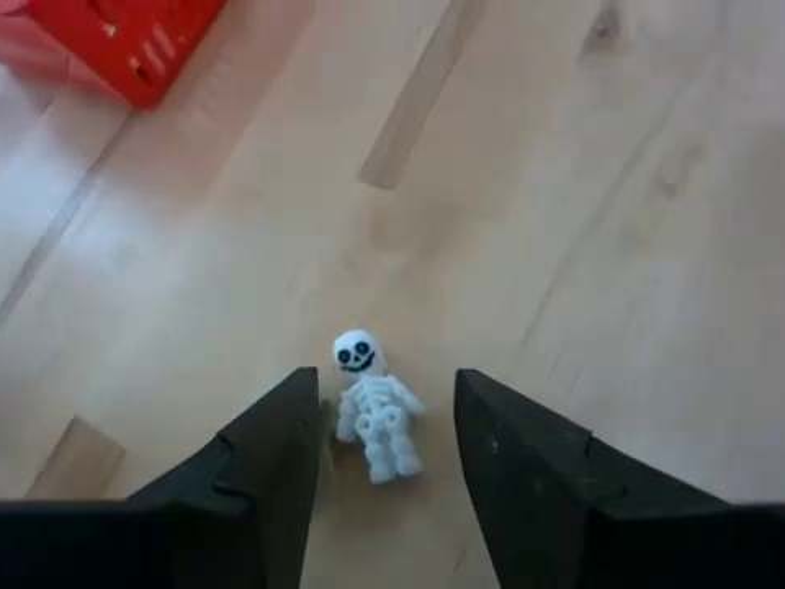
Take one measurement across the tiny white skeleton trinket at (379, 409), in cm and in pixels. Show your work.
Real span: about 3.2 cm
Edges: (377, 340), (382, 482)
Span in pixels = sqrt((382 - 377)^2 + (482 - 340)^2) = 142 px
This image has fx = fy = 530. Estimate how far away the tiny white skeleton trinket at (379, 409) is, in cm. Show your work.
Distance = focal length * real span / span in pixels = 530 * 3.2 / 142 = 11.9 cm
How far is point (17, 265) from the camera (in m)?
0.18
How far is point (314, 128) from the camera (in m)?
0.16
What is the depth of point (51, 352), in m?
0.16
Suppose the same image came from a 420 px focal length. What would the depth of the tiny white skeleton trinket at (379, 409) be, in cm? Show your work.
Distance = focal length * real span / span in pixels = 420 * 3.2 / 142 = 9.5 cm
